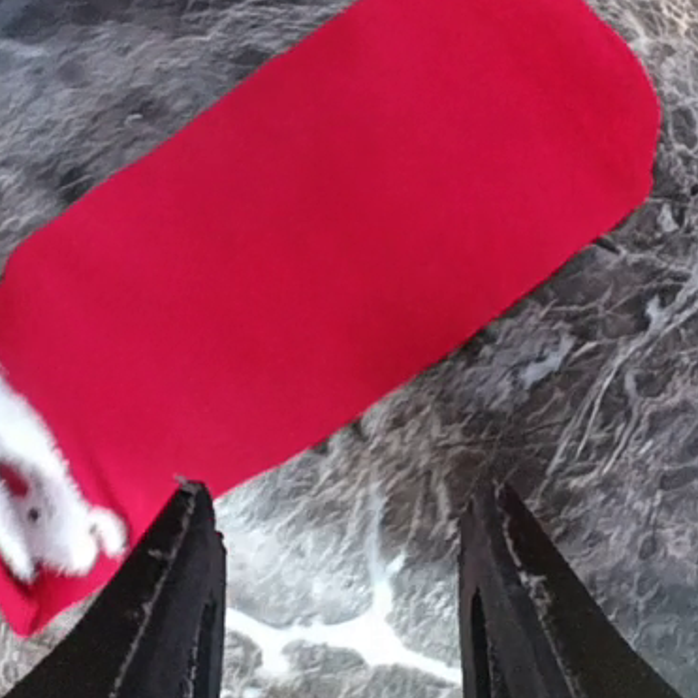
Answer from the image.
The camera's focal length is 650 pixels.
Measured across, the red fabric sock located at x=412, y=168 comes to 7.8 cm.
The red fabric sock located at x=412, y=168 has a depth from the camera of 14.5 cm.
